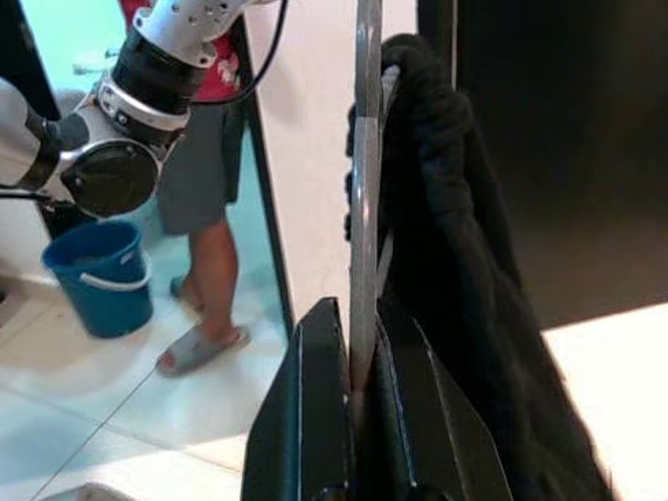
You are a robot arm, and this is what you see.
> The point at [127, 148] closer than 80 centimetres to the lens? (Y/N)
Y
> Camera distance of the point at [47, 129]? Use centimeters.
roughly 35 centimetres
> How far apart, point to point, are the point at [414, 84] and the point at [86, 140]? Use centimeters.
roughly 30 centimetres
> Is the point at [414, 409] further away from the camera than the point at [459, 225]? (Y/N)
N
